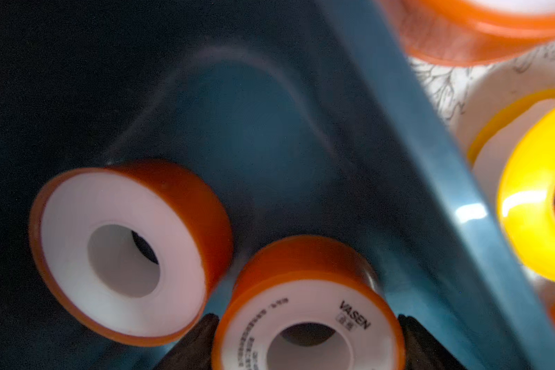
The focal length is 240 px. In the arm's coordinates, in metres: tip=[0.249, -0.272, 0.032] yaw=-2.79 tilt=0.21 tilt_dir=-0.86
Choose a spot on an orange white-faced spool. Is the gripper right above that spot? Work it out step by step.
Orange white-faced spool: at (305, 305)
Going straight down, the gripper lands at: (314, 293)
Gap right in the image ≈ 0.000 m
Gap up in the image ≈ 0.022 m (measured in the arm's xy plane; from this camera angle, the point appears below the landing spot)
Image right, in the arm's axes = (cos(yaw), sin(yaw)) = (cos(-2.79), sin(-2.79)) = (-0.939, -0.344)
Image up, in the arm's axes = (-sin(yaw), cos(yaw)) = (0.344, -0.939)
Move = gap right × image right + gap up × image up = 0.000 × (-0.939, -0.344) + 0.022 × (0.344, -0.939) = (0.008, -0.021) m
New position = tip + move = (0.249, -0.272) + (0.008, -0.021) = (0.257, -0.293) m
Distance to move = √(0.008² + (-0.021)²) = 0.022 m
Lined up (within 0.02 m)? 0.022 ≥ 0.02, so no
